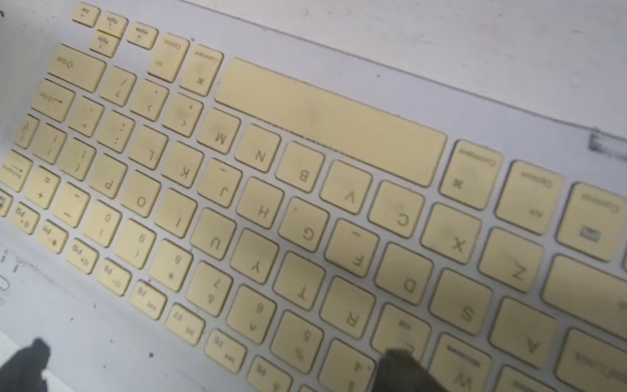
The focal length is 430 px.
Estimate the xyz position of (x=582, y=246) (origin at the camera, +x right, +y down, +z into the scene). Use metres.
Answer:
(0.077, 0.012, 0.161)

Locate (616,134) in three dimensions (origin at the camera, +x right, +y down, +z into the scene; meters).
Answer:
(0.090, -0.020, 0.163)

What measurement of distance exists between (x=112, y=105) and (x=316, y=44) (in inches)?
3.66

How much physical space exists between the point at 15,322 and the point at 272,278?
11.5 cm

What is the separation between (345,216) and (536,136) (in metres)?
0.07

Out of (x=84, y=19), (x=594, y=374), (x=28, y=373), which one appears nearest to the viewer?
(x=28, y=373)

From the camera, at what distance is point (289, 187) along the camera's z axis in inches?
6.67

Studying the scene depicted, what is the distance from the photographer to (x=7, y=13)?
0.19 m

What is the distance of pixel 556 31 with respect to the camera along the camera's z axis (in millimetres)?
166

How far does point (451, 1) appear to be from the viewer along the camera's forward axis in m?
0.17

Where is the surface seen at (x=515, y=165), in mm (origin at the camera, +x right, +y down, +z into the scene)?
(62, -11, 163)

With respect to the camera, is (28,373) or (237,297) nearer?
(28,373)

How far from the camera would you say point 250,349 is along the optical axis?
167mm

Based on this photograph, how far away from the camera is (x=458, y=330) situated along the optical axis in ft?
0.54

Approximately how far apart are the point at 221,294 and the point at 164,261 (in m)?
0.03

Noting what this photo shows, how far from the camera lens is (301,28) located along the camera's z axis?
6.84 inches

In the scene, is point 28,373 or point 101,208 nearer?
point 28,373

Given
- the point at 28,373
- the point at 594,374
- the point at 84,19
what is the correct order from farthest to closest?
the point at 84,19 → the point at 594,374 → the point at 28,373

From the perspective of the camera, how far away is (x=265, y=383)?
16.5 cm

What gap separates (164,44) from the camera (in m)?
0.18

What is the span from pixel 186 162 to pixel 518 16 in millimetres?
130

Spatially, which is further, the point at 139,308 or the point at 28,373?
the point at 139,308

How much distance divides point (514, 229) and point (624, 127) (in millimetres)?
44
